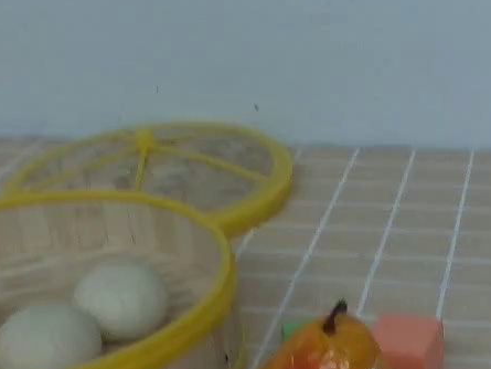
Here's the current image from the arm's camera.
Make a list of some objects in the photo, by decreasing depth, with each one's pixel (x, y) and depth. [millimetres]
- round yellow lid: [239, 177]; 750 mm
- white egg: [127, 298]; 542 mm

